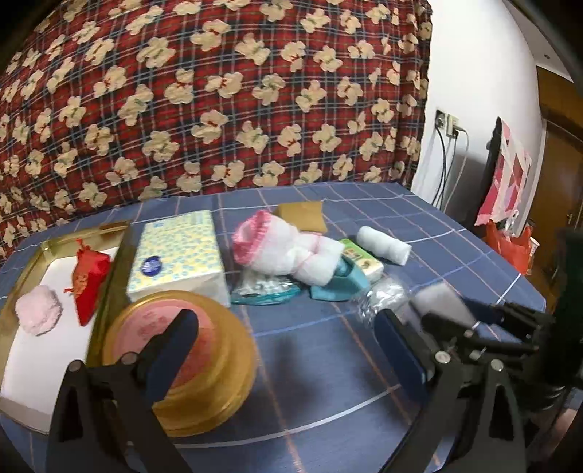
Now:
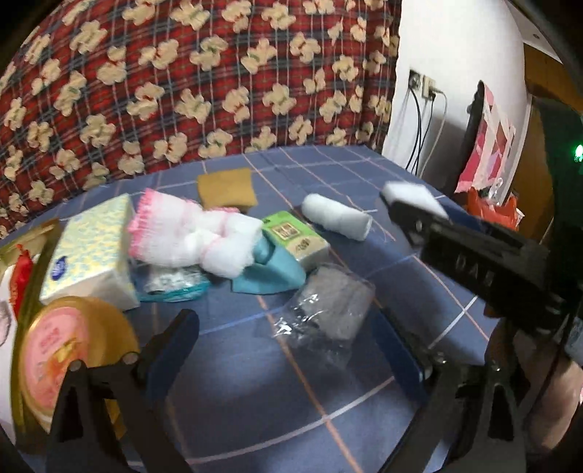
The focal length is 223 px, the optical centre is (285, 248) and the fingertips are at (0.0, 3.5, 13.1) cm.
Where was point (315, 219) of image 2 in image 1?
[367, 247]
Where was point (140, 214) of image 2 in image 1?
[261, 229]
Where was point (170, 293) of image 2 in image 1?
[264, 297]
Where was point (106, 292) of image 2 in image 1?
[207, 291]
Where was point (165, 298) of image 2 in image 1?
[257, 300]
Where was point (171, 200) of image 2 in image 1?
[282, 223]
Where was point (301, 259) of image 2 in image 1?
[366, 276]
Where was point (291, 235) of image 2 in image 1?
[356, 257]
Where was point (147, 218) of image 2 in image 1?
[265, 233]
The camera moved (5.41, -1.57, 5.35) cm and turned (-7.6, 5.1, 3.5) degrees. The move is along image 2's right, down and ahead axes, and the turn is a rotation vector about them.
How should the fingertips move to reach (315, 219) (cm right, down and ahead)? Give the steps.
Match in image 1: (367, 247)
Lens distortion: too large to triangulate
Estimated depth ≈ 25.5 cm
Right of the camera = (x − centre x) × depth ÷ focal length = (315 − 285) × 25.5 ÷ 223 = 3.4 cm
Down from the camera = (y − centre y) × depth ÷ focal length = (219 − 248) × 25.5 ÷ 223 = -3.3 cm
Offset = (right, down, depth) − fingertips = (3.4, -3.3, 25.5) − (0.0, 3.5, 13.1) = (3.4, -6.8, 12.4) cm
Between the fingers? no
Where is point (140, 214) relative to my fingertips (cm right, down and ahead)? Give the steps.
Match in image 1: (261, 229)
Lens distortion: too large to triangulate
Estimated depth ≈ 12.1 cm
Right of the camera ≈ -9.3 cm
Down from the camera ≈ -2.2 cm
Offset = (right, down, depth) − fingertips = (-9.3, -2.2, 12.1) − (0.0, 3.5, 13.1) = (-9.3, -5.7, -1.0) cm
Between the fingers? no
